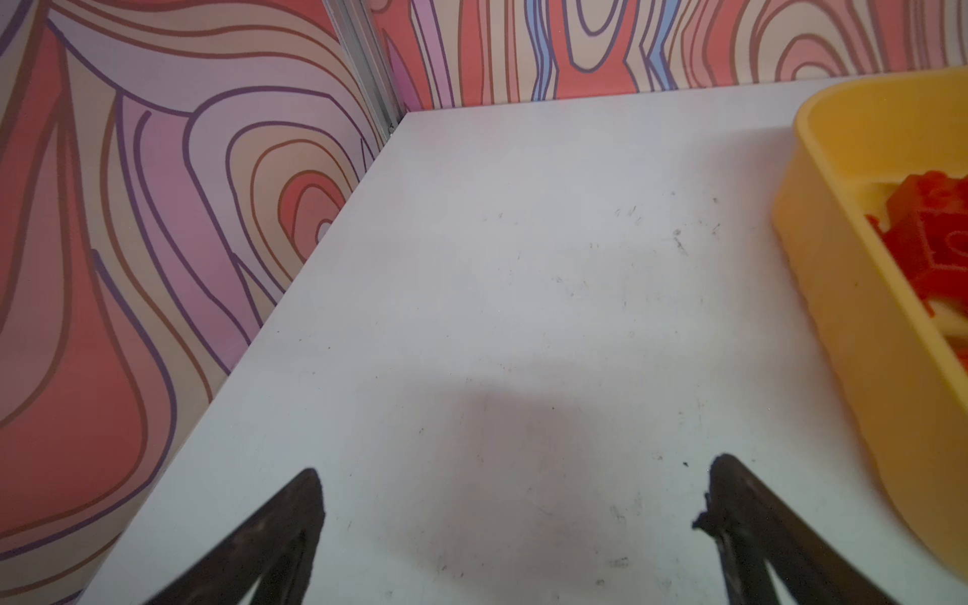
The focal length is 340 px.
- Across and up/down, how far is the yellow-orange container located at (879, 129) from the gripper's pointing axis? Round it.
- 10 in right and 3 in up
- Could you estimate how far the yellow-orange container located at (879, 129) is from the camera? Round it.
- 8 in
